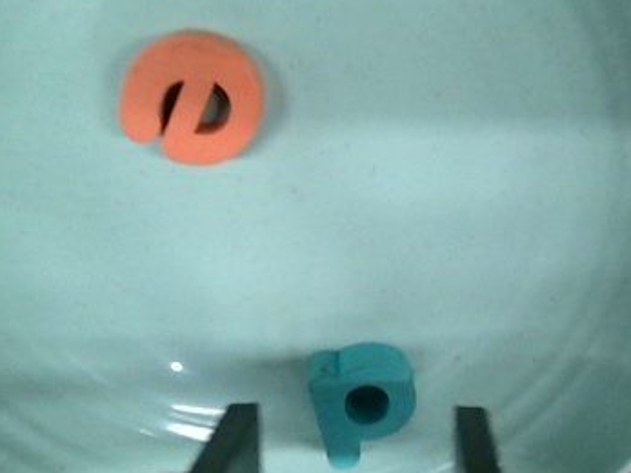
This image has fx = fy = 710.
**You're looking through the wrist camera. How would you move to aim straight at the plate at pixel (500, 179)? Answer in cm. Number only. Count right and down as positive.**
[3.1, -6.3]

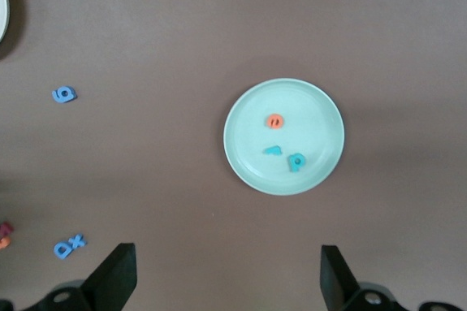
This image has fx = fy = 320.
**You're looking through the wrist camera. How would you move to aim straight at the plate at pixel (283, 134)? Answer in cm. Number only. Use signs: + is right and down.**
[6.8, -2.2]

